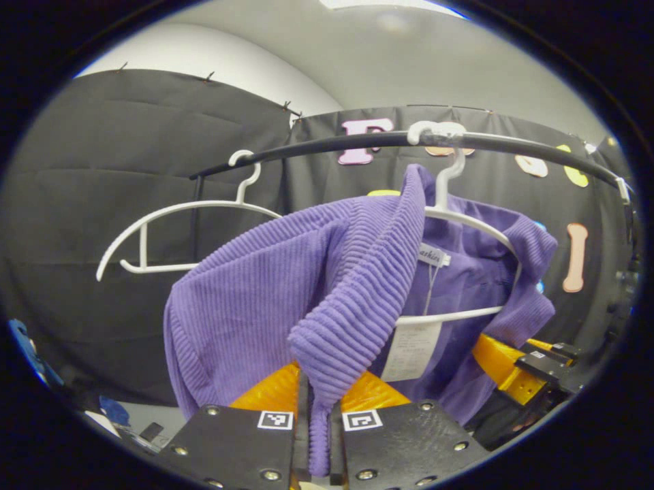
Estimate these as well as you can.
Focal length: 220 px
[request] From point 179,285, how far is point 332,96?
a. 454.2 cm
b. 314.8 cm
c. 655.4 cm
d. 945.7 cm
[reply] b
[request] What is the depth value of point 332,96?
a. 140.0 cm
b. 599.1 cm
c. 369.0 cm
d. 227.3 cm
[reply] d
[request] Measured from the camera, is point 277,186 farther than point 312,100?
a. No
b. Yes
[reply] a
